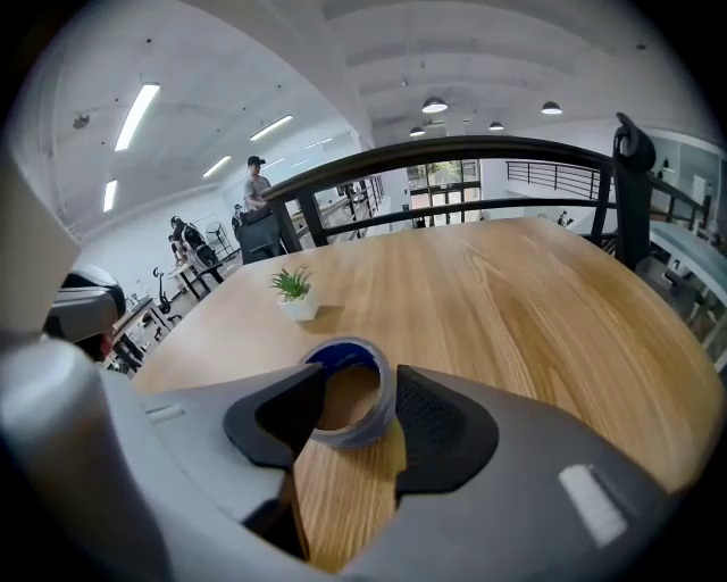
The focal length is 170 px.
distance from camera to the surface at (446, 235), in centimetres?
Answer: 43.4 centimeters
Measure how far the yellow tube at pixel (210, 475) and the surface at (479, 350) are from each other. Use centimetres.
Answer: I can't see the yellow tube here.
Does this frame include the white pot?
Answer: Yes
